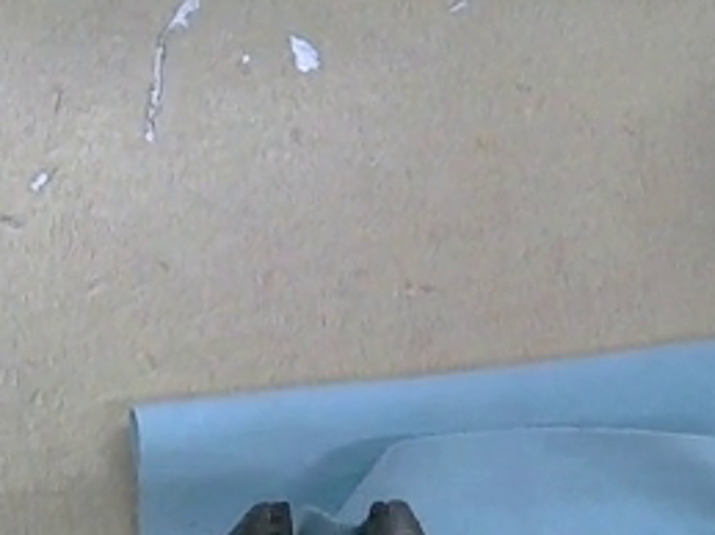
<question>Could you estimate how far the spot at (42,164) is from the camera in m? Answer in a sentence.</question>
<answer>In this image, the depth of the spot at (42,164) is roughly 0.172 metres.</answer>
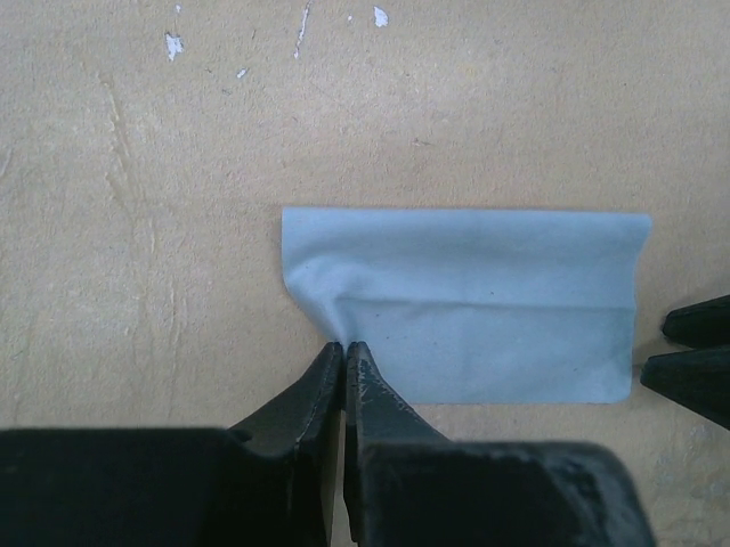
<question>Could you estimate how far the spot at (86,123) is from the camera in m? Answer in a sentence.</question>
<answer>In this image, the depth of the spot at (86,123) is roughly 0.139 metres.</answer>
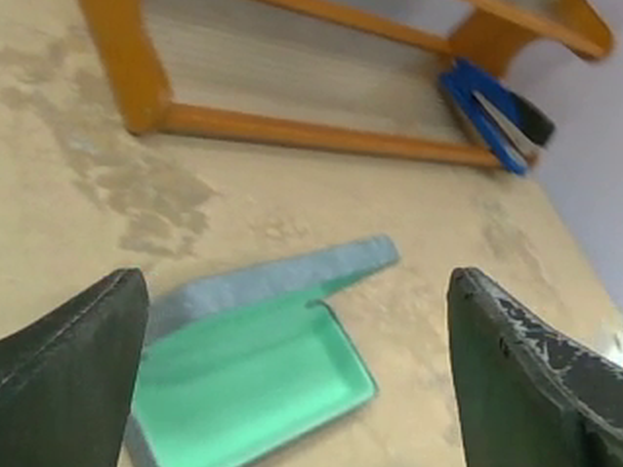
<question>Could you estimate how far the spot at (622,403) is from the camera in m? Answer in a sentence.</question>
<answer>In this image, the depth of the spot at (622,403) is roughly 0.085 metres.</answer>
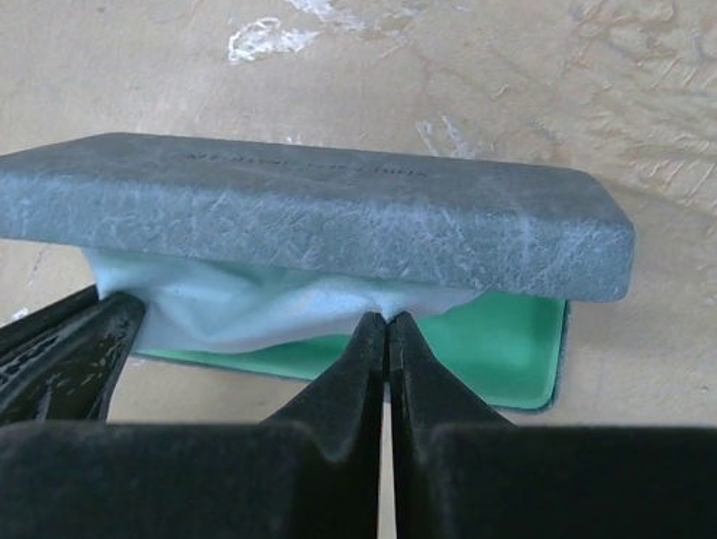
<question>Could you estimate how far the spot at (119,418) is from the camera in m? Answer in a sentence.</question>
<answer>In this image, the depth of the spot at (119,418) is roughly 0.243 metres.</answer>
